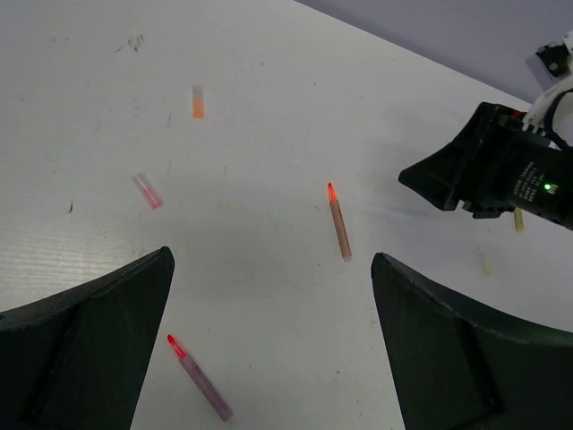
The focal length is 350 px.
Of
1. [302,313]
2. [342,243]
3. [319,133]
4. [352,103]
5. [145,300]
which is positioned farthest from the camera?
[352,103]

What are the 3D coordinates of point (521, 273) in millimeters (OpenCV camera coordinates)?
(407, 97, 598)

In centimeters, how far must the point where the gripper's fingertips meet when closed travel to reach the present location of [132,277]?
5.7

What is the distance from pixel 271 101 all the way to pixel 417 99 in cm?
28.7

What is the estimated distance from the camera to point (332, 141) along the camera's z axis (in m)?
0.50

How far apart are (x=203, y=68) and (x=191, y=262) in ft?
0.81

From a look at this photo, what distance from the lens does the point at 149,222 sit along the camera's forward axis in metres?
0.37

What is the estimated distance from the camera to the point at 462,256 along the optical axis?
0.55m

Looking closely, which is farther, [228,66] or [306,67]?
[306,67]

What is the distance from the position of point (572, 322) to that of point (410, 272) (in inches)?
27.90

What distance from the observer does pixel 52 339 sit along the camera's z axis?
0.07m

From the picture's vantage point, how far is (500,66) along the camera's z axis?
68.9cm

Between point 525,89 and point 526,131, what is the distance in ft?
1.94

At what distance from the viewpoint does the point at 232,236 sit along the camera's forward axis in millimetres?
401

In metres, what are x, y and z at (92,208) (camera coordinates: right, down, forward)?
(-0.192, -0.009, 0.347)

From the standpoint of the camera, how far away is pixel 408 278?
112 mm

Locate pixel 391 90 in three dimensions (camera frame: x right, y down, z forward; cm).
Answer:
(17.8, -21.2, 58.5)

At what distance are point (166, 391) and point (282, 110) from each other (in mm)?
361

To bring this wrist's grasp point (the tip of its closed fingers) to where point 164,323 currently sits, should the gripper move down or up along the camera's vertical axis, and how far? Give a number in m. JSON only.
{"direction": "down", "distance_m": 0.088}

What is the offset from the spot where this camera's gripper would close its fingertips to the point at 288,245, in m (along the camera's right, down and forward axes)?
(0.010, 0.016, 0.278)

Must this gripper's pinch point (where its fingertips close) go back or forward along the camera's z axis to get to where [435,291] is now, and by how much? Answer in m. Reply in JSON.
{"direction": "back", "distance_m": 0.048}

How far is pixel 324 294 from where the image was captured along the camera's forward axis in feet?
1.41

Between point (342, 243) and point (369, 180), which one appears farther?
point (369, 180)

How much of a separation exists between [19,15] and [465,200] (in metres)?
0.49

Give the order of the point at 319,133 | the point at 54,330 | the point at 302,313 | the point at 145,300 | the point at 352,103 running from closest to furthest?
the point at 54,330 → the point at 145,300 → the point at 302,313 → the point at 319,133 → the point at 352,103

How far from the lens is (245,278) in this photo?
15.52 inches

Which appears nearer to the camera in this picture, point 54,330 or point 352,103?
point 54,330
